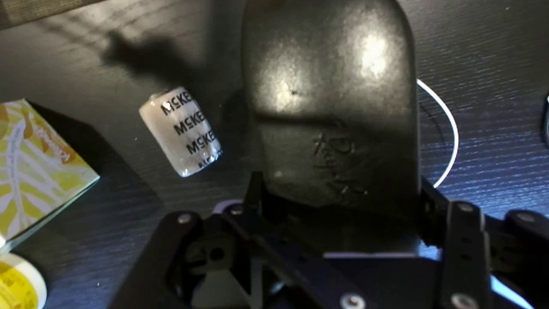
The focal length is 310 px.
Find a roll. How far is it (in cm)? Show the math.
Pixel: (182, 130)
Endpoints: (158, 93), (205, 167)
Apparent span = sqrt((205 - 158)^2 + (167 - 93)^2) = 88 px
Actual span ≈ 7.9 cm
Distance from the camera = focal length * actual span / apparent span = 310 * 7.9 / 88 = 27.8 cm
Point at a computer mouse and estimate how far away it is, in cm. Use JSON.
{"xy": [333, 103], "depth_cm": 12.9}
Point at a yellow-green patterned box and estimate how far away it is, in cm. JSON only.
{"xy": [45, 167], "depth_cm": 29.9}
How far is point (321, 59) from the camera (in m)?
0.125
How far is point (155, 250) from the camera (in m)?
0.095
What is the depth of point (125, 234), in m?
0.378
